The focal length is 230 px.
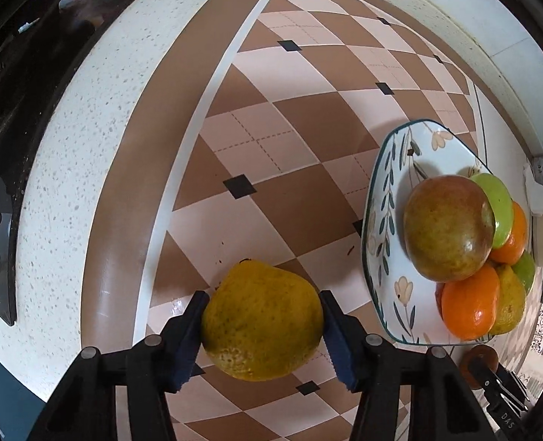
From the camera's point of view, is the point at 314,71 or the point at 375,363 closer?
the point at 375,363

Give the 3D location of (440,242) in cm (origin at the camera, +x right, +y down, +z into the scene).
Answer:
(8.7, 1.0, 9.6)

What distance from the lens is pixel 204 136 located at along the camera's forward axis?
0.418 feet

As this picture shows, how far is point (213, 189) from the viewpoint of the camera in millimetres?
127

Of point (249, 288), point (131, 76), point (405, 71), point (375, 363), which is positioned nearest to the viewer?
point (375, 363)

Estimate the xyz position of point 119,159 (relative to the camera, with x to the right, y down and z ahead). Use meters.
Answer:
(-0.093, -0.039, 0.118)

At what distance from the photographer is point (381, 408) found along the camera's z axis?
0.041 m

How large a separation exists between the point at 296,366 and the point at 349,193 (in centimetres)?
10.5

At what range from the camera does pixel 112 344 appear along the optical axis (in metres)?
0.111

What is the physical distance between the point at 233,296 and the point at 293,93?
0.424ft

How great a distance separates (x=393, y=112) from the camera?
0.152m

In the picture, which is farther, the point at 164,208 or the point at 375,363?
the point at 164,208

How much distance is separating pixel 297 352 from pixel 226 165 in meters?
0.103

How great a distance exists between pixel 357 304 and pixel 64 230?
0.204m

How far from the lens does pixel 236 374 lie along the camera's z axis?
0.079 m

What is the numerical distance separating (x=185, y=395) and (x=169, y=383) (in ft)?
0.306

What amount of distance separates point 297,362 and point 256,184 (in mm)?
95

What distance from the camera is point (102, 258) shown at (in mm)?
113

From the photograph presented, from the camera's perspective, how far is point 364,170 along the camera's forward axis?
14.4 centimetres

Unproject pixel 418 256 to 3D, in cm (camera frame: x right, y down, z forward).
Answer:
(8.3, 1.9, 11.0)

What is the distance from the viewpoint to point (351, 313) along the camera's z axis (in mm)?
139

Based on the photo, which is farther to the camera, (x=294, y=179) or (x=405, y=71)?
(x=405, y=71)

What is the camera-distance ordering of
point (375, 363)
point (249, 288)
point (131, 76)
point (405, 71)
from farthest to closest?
point (405, 71)
point (131, 76)
point (249, 288)
point (375, 363)
